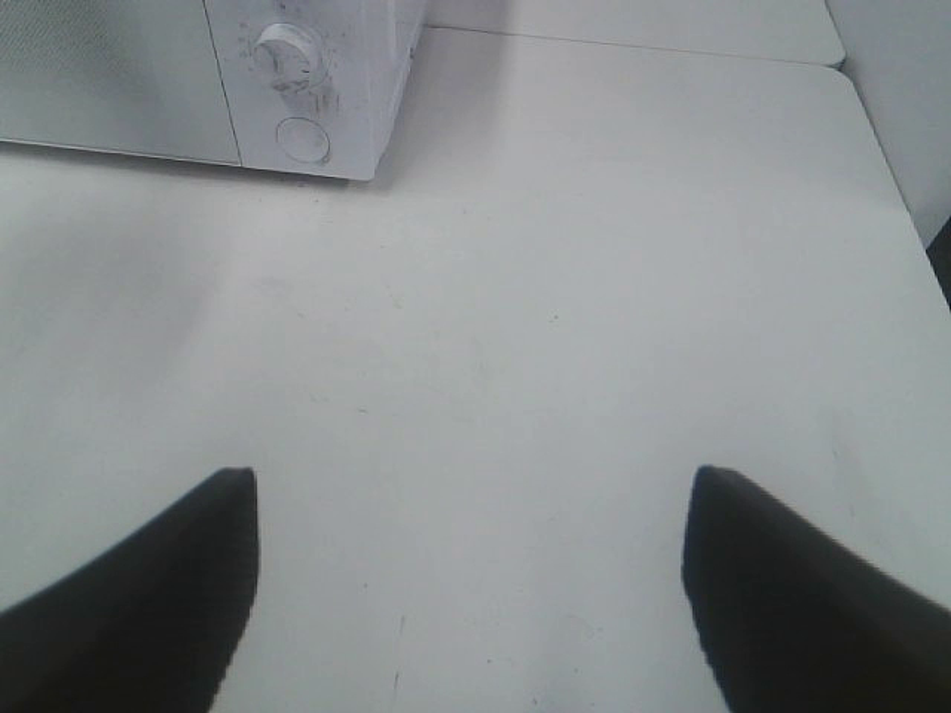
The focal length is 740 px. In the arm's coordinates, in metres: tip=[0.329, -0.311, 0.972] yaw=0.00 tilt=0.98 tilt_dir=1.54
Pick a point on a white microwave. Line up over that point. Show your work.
White microwave: at (278, 85)
Spot straight below the gripper: below the picture
Error right in the picture ~ -0.103 m
Error up in the picture ~ 0.332 m
Picture right, in the arm's axes = (cos(yaw), sin(yaw)) = (cos(0.00), sin(0.00)) = (1.000, 0.000)
Picture up, in the arm's axes = (-sin(yaw), cos(yaw)) = (0.000, 1.000)
Move = error right * picture right + error up * picture up = -0.103 * (1.000, 0.000) + 0.332 * (0.000, 1.000) = (-0.103, 0.332) m
Target = tip + move = (0.329, -0.311) + (-0.103, 0.332) = (0.226, 0.021) m
Distance to move = sqrt((-0.103)**2 + 0.332**2) = 0.348 m
Lined up before the move (within 0.02 m)? 0.348 >= 0.02, so no
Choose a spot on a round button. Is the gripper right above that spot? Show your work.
Round button: at (302, 137)
Spot straight below the gripper: below the picture
Error right in the picture ~ -0.096 m
Error up in the picture ~ 0.345 m
Picture right, in the arm's axes = (cos(yaw), sin(yaw)) = (cos(0.00), sin(0.00)) = (1.000, 0.000)
Picture up, in the arm's axes = (-sin(yaw), cos(yaw)) = (0.000, 1.000)
Move = error right * picture right + error up * picture up = -0.096 * (1.000, 0.000) + 0.345 * (0.000, 1.000) = (-0.096, 0.345) m
Target = tip + move = (0.329, -0.311) + (-0.096, 0.345) = (0.233, 0.034) m
Distance to move = sqrt((-0.096)**2 + 0.345**2) = 0.358 m
Lined up (within 0.02 m)? 0.358 >= 0.02, so no
